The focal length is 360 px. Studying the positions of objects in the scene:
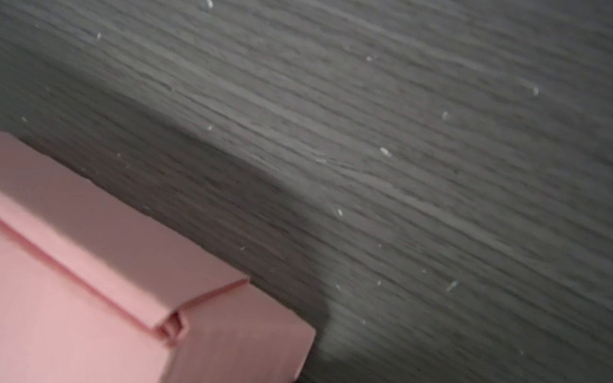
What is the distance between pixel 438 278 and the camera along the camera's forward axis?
3.65 inches

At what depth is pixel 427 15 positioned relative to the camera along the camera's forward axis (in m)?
0.096

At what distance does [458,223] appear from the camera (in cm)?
9.2

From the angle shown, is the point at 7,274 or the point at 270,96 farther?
the point at 270,96

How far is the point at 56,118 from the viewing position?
12.2 centimetres

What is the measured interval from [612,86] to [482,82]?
0.093 ft

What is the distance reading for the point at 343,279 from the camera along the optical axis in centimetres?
9.8

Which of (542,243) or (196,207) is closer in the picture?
(542,243)

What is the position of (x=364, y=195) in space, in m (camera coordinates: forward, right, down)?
(0.098, 0.015, 0.001)

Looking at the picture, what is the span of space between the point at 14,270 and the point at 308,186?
0.068 meters

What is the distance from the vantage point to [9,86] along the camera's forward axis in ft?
0.416

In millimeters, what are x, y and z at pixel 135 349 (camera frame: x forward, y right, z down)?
(63, -31, 27)

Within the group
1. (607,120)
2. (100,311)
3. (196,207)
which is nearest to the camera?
(100,311)

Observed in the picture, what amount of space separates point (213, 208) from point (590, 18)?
107 mm

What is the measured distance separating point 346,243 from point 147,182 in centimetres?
6.5

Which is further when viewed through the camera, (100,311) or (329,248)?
(329,248)

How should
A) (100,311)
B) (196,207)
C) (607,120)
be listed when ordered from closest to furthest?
(100,311) < (607,120) < (196,207)

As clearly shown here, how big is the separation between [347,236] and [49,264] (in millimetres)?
68

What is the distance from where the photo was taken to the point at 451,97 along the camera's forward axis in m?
0.094

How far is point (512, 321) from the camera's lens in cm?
8.9

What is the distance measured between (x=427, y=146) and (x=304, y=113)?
0.113ft

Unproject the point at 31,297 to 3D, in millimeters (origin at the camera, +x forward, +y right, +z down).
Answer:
(69, -54, 20)

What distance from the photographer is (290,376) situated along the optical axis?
0.310ft
